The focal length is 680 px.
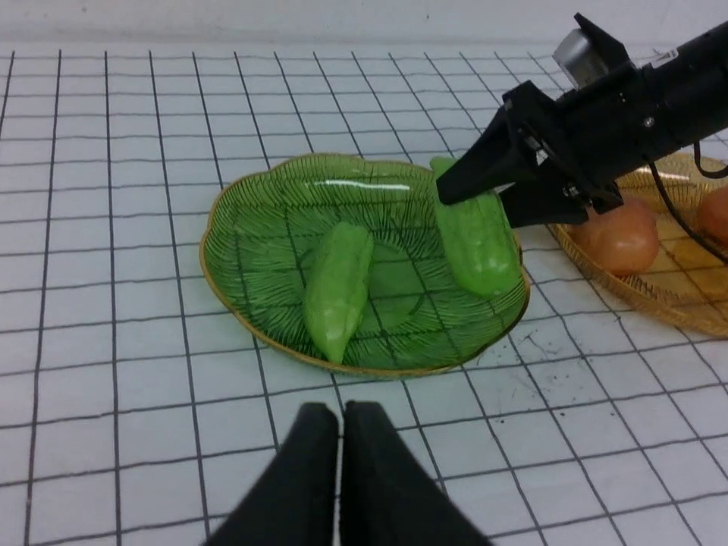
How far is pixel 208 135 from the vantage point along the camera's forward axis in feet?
2.165

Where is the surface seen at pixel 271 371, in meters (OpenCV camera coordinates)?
(-0.063, 0.067, 0.464)

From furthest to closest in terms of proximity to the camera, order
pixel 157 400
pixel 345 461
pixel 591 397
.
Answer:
pixel 591 397 > pixel 157 400 > pixel 345 461

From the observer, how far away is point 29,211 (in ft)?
1.781

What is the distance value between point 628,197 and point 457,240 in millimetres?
175

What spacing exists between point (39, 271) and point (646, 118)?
42.4cm

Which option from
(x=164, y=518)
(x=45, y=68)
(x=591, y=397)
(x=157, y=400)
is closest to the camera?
(x=164, y=518)

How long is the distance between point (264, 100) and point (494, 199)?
0.329 metres

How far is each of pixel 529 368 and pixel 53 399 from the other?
0.325 metres

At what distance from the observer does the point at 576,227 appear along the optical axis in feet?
1.901

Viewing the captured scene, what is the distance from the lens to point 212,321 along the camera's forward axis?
1.601 ft

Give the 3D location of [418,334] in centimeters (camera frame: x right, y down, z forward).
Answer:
(4.1, 4.6, 50.8)

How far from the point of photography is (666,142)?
1.377ft

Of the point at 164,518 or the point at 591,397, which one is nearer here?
the point at 164,518

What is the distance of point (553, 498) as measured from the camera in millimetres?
428

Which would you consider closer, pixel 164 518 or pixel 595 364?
pixel 164 518

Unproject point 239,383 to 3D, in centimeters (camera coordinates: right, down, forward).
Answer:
(-8.3, 7.4, 45.3)

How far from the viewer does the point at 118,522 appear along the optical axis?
372 mm

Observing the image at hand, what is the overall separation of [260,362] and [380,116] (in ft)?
1.195

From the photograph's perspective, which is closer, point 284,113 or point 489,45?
point 284,113

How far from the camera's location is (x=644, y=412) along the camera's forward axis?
49.1 cm

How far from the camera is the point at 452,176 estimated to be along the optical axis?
471 mm

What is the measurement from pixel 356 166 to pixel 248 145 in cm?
12.8
